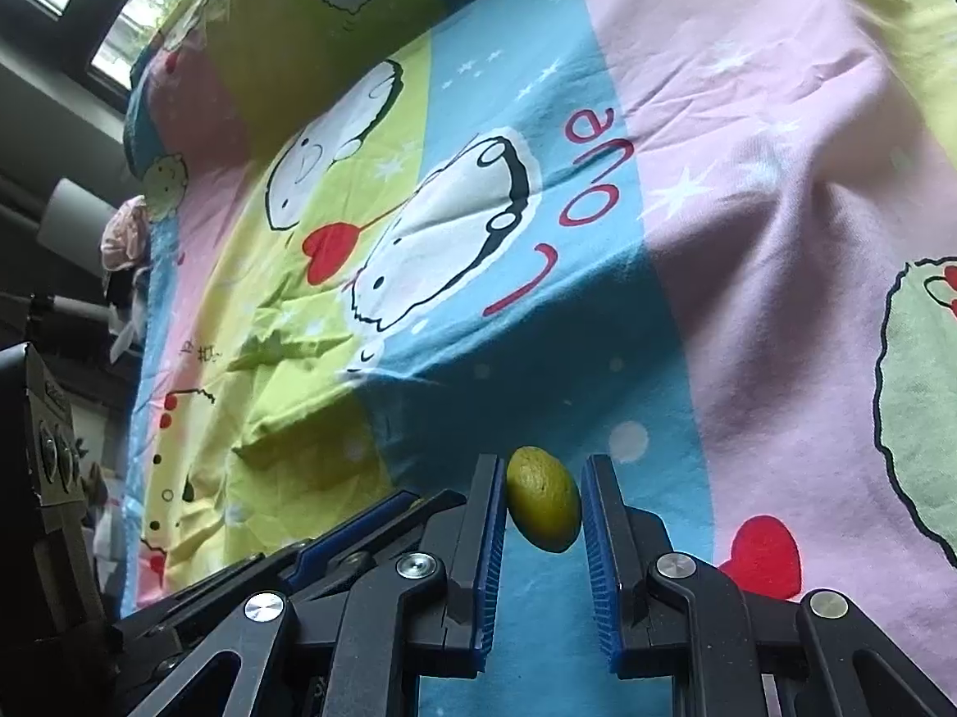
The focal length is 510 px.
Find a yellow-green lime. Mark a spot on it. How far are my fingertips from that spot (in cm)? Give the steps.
Where the fingertips would meet: pixel (546, 480), depth ≈ 12.9 cm
Yellow-green lime: pixel (541, 499), depth ≈ 11.6 cm
Ahead = object depth - fingertip depth = 11.6 - 12.9 = -1.3 cm
Right of the fingertips ≈ -0.1 cm
Down from the fingertips ≈ 0.1 cm
Distance = √(ahead² + right² + down²) = √((-1.3)² + (-0.1)² + 0.1²) = 1.3 cm
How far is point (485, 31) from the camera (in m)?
0.293
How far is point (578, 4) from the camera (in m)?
0.240
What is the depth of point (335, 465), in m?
0.195
